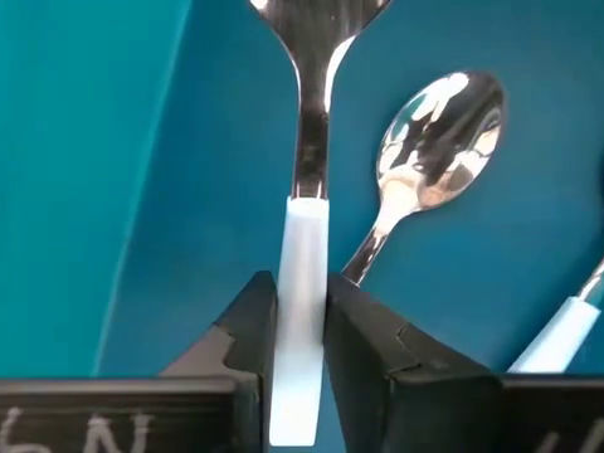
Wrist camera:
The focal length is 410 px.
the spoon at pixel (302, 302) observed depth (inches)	4
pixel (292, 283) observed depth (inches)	4
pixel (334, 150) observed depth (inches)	5
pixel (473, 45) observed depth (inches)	5
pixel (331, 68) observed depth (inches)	4
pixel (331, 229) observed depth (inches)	5
